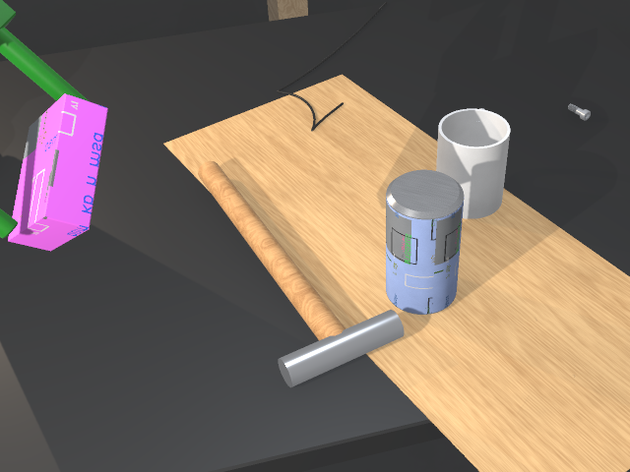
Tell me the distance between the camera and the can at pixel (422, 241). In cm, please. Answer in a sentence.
The camera is separated from the can at pixel (422, 241) by 70.7 cm.

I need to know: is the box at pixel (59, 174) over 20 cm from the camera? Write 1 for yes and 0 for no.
1

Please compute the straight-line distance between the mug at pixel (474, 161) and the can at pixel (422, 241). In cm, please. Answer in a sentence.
distance from the mug at pixel (474, 161) to the can at pixel (422, 241) is roughly 15.3 cm

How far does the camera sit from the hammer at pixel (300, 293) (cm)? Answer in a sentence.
The camera is separated from the hammer at pixel (300, 293) by 76.6 cm.

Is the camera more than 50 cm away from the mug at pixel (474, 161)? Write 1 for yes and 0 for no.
1

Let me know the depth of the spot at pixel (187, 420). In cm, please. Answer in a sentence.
Seen from the camera, the spot at pixel (187, 420) lies at a depth of 69.7 cm.

